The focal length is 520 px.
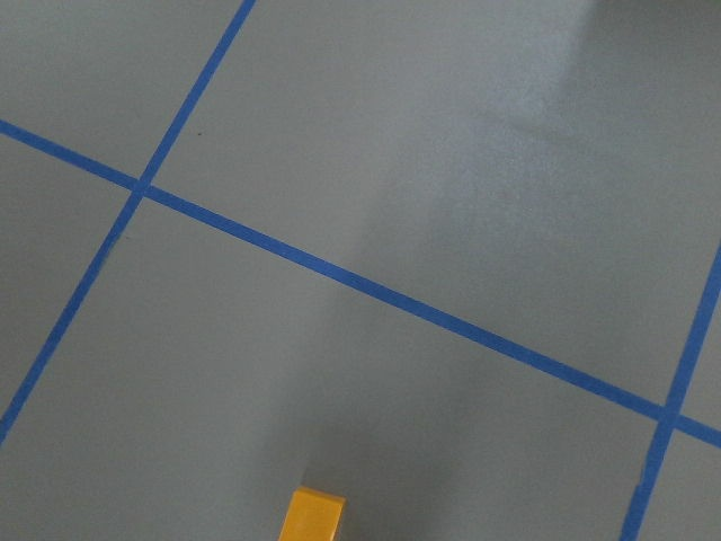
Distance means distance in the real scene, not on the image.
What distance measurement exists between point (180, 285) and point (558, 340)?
264mm

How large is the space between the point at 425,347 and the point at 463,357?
0.086 feet

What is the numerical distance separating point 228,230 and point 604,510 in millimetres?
310

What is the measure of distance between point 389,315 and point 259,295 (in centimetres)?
9.2

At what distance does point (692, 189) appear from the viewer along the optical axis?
1.181 ft

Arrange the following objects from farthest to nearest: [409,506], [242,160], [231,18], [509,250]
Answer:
[231,18], [242,160], [509,250], [409,506]

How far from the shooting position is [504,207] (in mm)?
368

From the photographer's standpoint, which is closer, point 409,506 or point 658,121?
point 409,506

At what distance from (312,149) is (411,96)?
85mm

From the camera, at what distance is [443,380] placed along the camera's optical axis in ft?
1.133

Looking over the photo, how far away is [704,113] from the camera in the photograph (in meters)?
0.371

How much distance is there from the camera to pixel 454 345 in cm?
35.0

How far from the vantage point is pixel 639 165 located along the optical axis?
0.367 meters

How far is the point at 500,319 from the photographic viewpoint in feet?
1.152

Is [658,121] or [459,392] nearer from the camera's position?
[459,392]

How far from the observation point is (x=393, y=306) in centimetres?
35.9

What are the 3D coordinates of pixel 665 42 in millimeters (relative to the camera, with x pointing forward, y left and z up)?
(386, -226, 169)

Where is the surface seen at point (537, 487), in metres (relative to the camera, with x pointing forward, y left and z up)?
(0.327, -0.110, -0.137)

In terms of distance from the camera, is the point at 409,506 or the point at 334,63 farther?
the point at 334,63

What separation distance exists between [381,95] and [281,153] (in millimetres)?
88

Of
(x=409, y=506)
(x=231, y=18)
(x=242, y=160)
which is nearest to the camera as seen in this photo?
(x=409, y=506)

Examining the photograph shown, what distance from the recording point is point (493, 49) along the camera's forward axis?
15.58 inches

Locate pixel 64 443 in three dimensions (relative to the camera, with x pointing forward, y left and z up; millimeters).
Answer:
(356, 204, -120)
